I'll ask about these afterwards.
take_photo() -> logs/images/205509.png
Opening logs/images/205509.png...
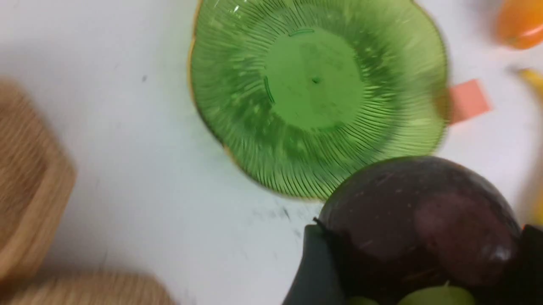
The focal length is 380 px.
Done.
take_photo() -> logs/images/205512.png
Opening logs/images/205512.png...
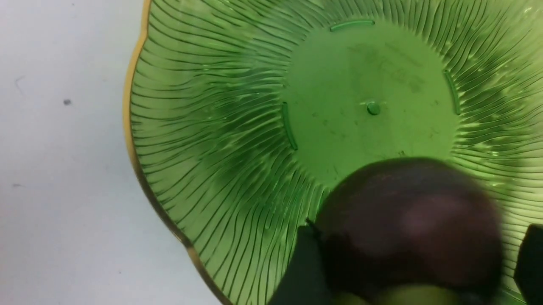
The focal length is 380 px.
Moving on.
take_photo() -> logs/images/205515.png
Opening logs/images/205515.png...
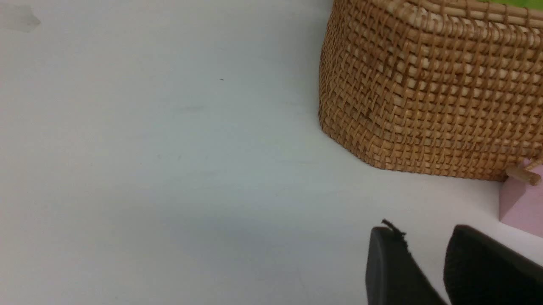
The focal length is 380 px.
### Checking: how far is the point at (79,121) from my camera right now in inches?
12.0 inches

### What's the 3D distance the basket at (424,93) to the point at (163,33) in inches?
11.6 inches

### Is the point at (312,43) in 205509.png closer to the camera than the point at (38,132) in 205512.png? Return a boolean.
false

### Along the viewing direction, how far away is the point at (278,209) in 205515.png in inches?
10.5 inches

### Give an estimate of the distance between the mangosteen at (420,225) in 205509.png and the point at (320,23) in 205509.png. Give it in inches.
13.3 inches

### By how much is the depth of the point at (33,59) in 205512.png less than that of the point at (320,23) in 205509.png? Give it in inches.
7.3 inches

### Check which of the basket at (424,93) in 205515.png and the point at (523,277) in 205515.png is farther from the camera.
the basket at (424,93) in 205515.png

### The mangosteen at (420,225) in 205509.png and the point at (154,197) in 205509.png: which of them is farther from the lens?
the point at (154,197) in 205509.png

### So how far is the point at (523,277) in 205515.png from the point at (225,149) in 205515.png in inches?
9.4 inches

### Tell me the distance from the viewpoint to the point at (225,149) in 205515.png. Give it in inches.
11.9 inches

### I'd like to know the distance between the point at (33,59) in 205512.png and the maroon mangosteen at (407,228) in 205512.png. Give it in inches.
8.5 inches

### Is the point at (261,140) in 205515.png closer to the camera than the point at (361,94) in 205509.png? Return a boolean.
true

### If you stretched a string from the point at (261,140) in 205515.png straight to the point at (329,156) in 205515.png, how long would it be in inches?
2.3 inches

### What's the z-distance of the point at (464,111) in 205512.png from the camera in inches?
9.3 inches

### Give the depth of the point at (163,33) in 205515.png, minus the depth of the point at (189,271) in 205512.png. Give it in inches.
8.7 inches

